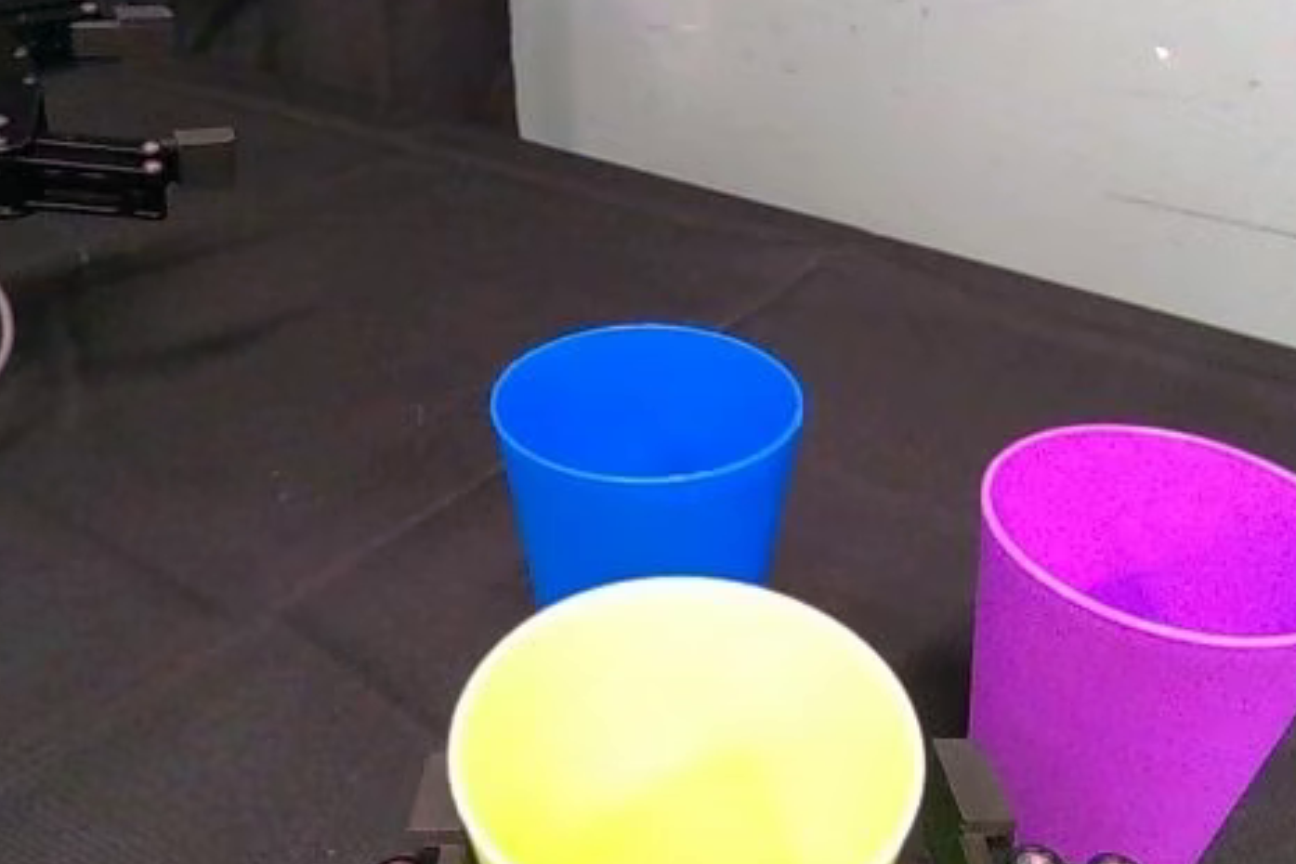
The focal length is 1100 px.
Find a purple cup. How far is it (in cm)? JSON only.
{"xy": [1171, 586], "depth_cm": 22.3}
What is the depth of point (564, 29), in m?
0.933
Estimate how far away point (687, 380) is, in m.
0.254
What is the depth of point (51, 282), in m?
0.467
